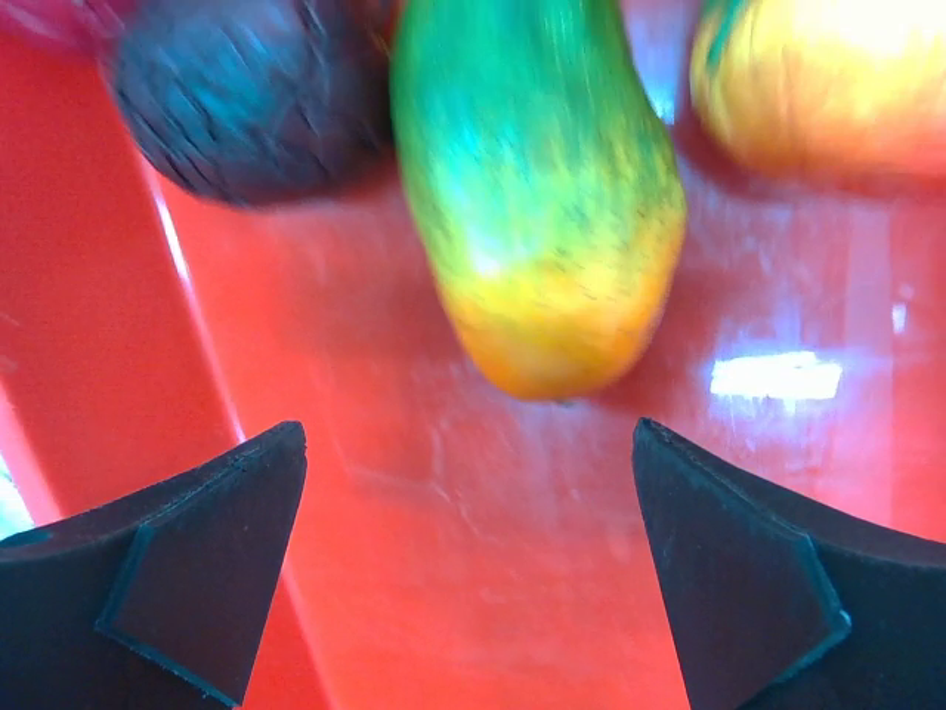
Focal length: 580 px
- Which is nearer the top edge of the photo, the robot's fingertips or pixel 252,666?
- The robot's fingertips.
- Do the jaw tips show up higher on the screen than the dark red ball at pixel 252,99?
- No.
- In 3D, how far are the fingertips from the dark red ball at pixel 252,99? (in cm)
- About 9.4 cm.
